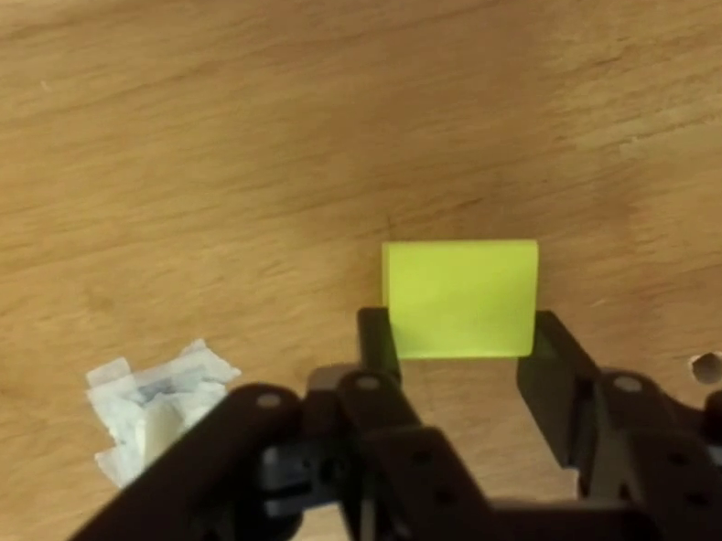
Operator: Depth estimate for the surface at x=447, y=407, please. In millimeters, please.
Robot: 196 mm.
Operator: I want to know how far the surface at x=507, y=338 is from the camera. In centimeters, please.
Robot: 16.2 cm.
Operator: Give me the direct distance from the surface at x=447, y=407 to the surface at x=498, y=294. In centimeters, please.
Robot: 4.9 cm.
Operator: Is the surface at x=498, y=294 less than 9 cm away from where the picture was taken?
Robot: No.
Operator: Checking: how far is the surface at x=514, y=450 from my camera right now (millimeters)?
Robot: 201 mm.
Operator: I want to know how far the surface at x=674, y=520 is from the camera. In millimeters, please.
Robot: 85 mm.
